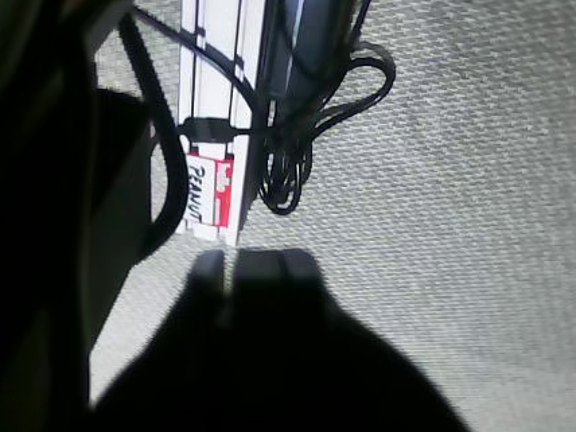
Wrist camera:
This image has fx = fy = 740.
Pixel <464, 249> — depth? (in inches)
28.3 in.
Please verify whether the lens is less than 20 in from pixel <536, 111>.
Nope.
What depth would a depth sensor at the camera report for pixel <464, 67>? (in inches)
24.4 in.
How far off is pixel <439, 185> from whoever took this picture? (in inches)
26.9 in.
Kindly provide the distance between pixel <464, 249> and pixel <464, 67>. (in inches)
7.1 in.
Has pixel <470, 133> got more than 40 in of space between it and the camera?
Nope.
